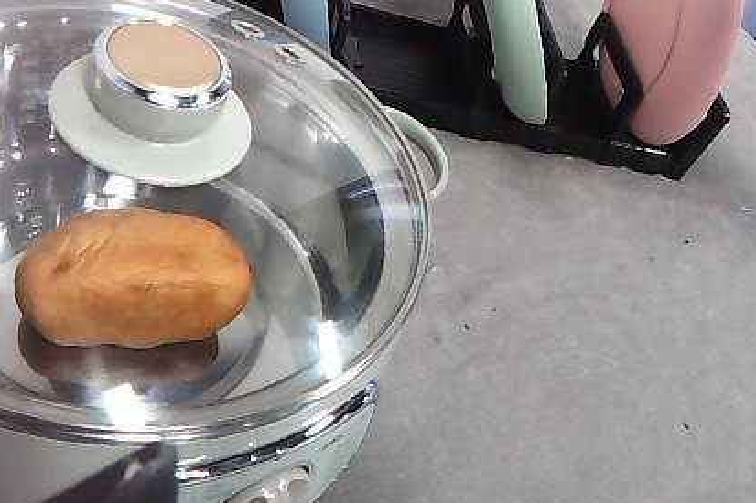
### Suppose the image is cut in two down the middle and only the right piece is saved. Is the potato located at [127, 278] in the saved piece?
no

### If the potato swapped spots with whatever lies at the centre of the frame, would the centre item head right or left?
left

